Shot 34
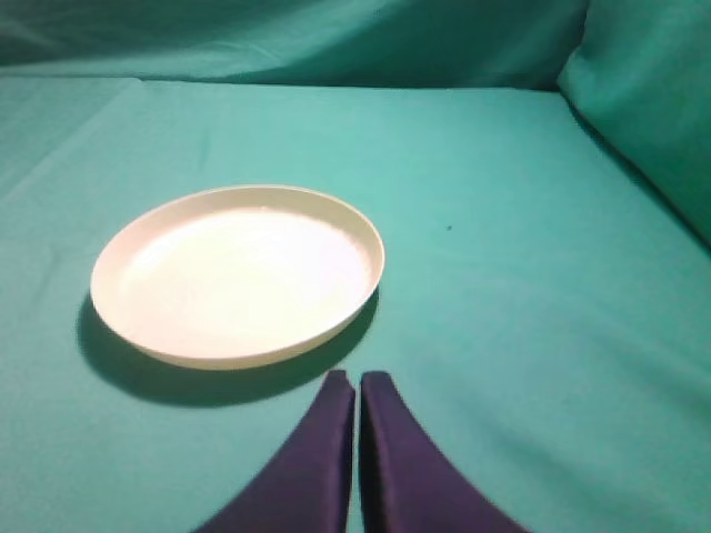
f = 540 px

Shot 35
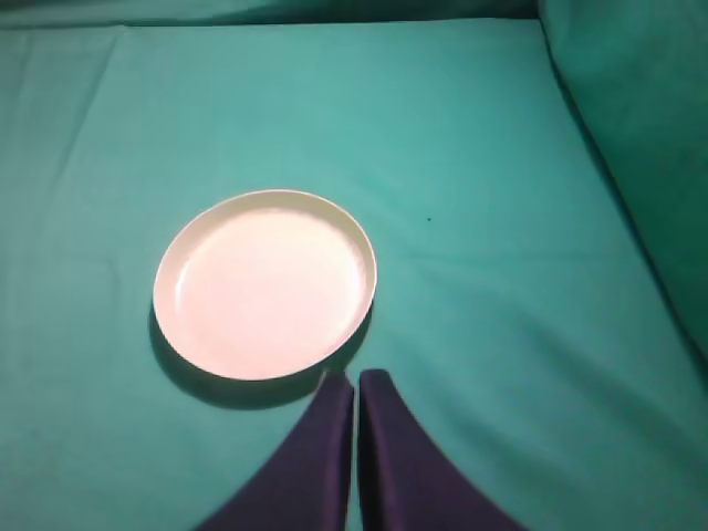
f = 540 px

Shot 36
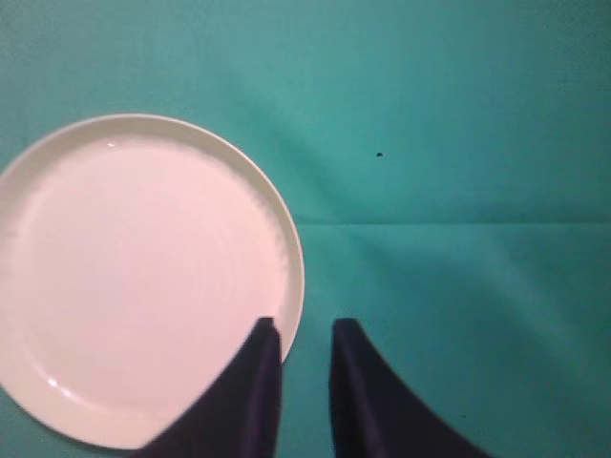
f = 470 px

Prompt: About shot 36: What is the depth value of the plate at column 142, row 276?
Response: 31 cm

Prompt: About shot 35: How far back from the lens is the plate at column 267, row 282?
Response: 47 cm

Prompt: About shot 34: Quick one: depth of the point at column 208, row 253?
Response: 39 cm

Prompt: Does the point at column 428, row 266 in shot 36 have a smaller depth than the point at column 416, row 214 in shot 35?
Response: yes

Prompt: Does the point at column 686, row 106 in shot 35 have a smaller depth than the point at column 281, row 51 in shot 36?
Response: no

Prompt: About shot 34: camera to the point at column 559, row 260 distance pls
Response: 39 cm

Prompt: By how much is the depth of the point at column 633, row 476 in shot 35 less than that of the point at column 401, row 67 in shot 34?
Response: 29 cm

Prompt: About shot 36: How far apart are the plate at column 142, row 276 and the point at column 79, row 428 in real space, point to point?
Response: 10 cm

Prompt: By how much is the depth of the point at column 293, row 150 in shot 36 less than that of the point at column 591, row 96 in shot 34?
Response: 25 cm

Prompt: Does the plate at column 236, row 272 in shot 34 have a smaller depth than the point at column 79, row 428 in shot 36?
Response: no

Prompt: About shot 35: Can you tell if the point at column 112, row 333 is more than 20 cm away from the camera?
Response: yes

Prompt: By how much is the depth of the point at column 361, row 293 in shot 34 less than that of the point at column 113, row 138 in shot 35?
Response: 23 cm

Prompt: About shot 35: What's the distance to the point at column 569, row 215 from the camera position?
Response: 50 cm

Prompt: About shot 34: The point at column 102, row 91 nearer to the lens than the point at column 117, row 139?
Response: no

